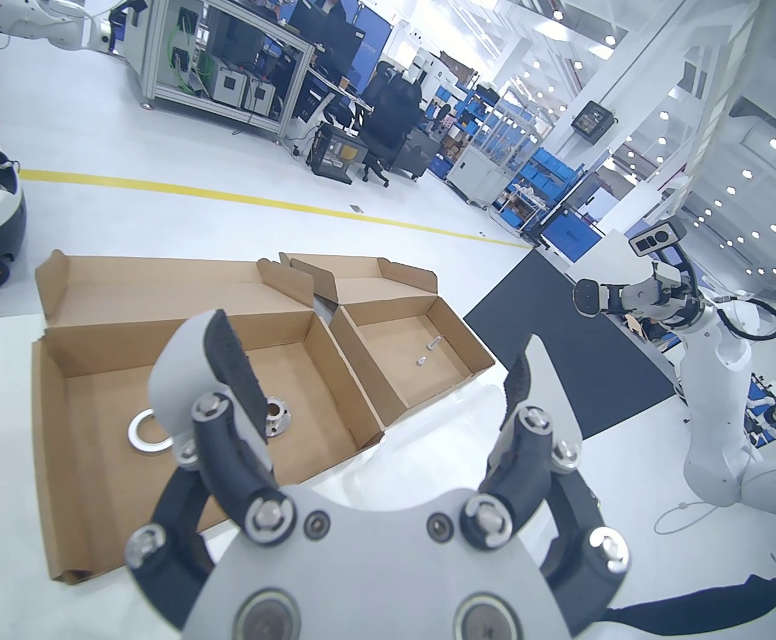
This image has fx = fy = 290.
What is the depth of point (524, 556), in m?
0.055
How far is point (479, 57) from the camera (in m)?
5.877
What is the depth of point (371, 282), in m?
0.741
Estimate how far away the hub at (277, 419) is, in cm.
36.1
